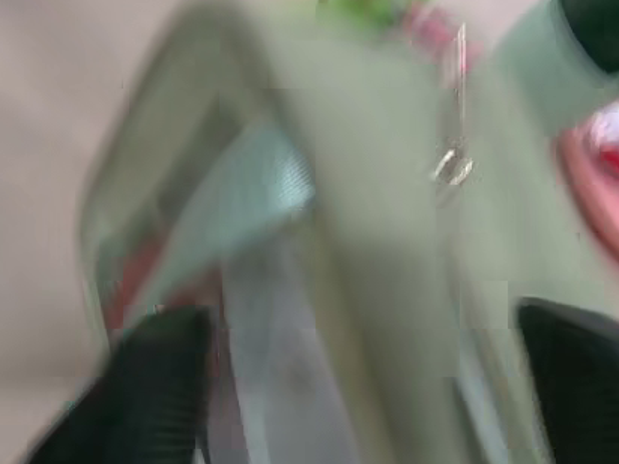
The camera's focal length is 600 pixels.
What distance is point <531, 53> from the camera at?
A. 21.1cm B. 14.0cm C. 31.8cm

C

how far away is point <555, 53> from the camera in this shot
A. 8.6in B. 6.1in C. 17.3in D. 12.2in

D

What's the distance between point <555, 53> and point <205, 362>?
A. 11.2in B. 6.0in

A

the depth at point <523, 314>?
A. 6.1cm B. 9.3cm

B

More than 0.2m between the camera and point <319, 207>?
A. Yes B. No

B

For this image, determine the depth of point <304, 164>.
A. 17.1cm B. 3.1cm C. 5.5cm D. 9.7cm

D

